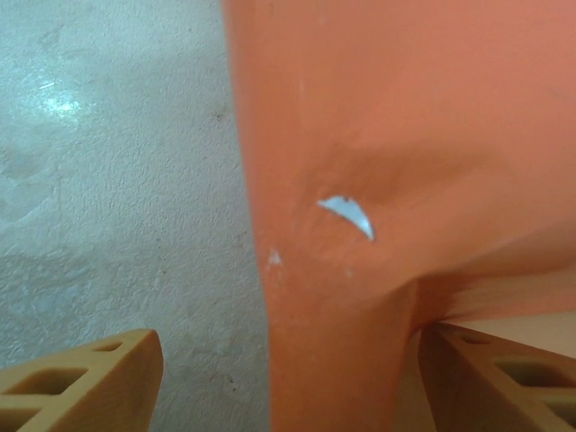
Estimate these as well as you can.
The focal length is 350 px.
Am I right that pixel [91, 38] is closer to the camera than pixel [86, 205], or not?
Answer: no
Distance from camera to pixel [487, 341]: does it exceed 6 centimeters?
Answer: yes
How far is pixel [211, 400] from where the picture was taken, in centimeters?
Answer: Around 10.0 centimeters.
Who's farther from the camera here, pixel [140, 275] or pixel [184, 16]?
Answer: My answer is pixel [184, 16].
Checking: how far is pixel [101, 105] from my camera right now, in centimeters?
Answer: Its depth is about 13.1 centimeters.
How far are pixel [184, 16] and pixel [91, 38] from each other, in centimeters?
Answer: Close to 3.9 centimeters.
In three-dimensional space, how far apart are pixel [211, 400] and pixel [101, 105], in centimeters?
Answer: It comes to 11.0 centimeters.
